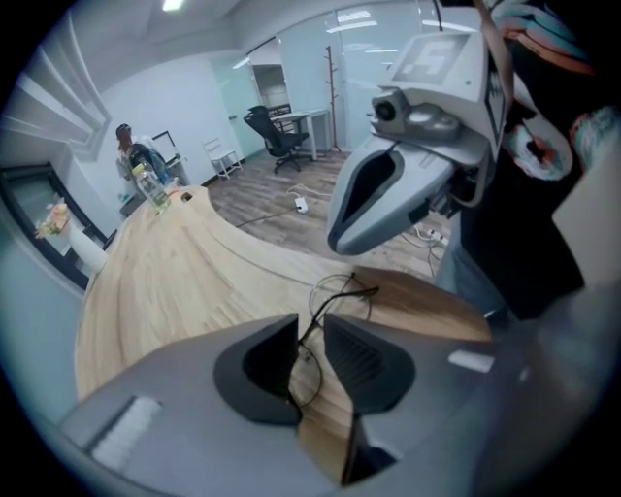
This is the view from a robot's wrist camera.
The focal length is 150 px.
Say how much deeper point 438,243 sits than point 238,312.
[A] 904 mm [B] 1610 mm
A
Which of the two, point 230,131 or point 343,200, is further from the camera?
[A] point 230,131 [B] point 343,200
A
Which object lies further away from the lens, point 374,296 or point 350,110?
[A] point 350,110 [B] point 374,296
A
How far off is point 215,147 from whoever took this picture?
[A] 3603 mm [B] 2299 mm
B
What distance separates point 350,110 from point 215,147?
[A] 2607 mm [B] 838 mm [C] 1478 mm
A
